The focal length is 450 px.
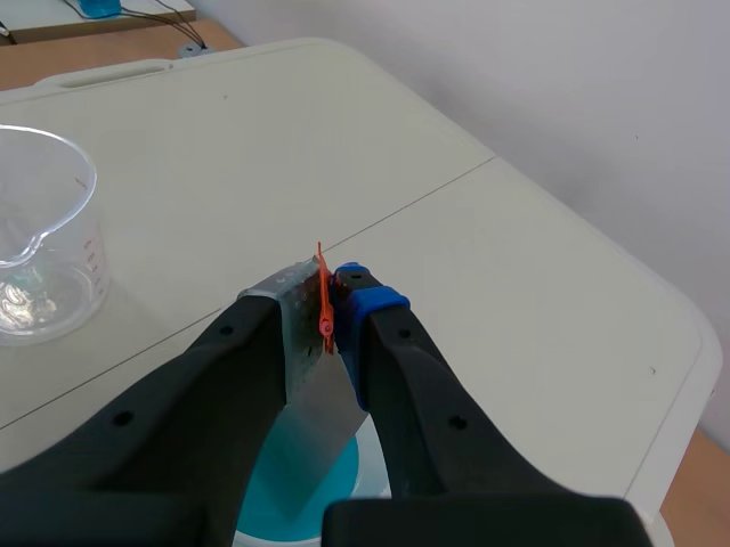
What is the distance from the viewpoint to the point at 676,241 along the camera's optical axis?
0.52m

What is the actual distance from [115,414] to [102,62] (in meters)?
0.89

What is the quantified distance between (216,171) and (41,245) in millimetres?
189

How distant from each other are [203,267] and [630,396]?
0.31 m

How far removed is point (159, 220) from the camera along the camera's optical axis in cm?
31.6

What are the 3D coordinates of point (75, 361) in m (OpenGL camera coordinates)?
(-0.163, -0.050, -0.242)

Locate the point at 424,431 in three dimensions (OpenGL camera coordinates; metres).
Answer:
(0.007, -0.023, -0.063)

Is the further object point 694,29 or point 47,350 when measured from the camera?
point 694,29

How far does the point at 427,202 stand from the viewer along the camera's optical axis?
0.39 meters

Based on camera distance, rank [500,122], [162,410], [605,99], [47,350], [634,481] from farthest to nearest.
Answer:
[500,122], [605,99], [634,481], [47,350], [162,410]

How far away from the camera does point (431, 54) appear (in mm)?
625

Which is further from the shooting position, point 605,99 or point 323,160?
point 605,99

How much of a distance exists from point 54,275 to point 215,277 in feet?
0.34

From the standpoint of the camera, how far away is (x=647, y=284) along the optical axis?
395 mm

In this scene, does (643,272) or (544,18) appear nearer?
(643,272)

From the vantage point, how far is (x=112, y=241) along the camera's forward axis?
11.70 inches

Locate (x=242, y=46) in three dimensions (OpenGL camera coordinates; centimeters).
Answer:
(-26.0, 45.1, -88.6)

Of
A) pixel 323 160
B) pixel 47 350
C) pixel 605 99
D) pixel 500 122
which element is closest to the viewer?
pixel 47 350

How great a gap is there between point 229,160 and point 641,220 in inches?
18.77

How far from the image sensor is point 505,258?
1.228 ft

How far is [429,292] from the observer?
0.33 metres

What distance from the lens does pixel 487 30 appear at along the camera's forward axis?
1.825 ft

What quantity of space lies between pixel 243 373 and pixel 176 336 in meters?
0.20
